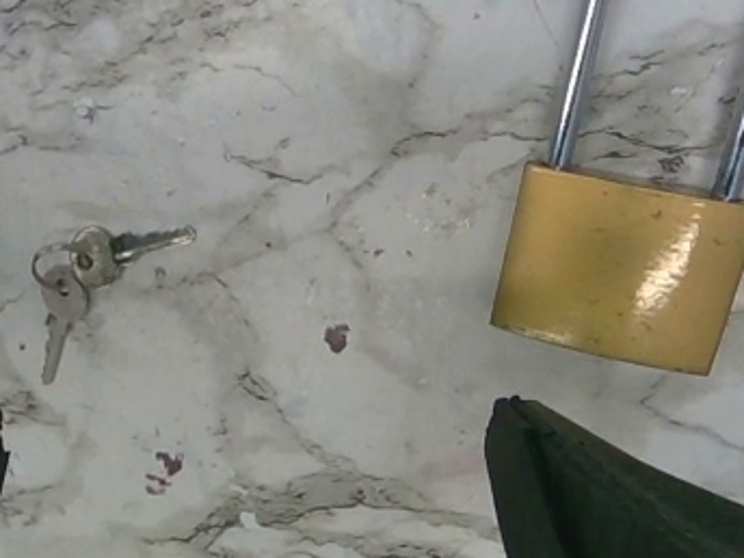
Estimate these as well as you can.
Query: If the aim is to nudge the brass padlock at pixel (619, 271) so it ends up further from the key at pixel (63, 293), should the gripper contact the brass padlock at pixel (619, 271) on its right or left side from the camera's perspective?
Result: left
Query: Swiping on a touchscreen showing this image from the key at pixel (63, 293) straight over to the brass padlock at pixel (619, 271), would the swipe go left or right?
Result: right
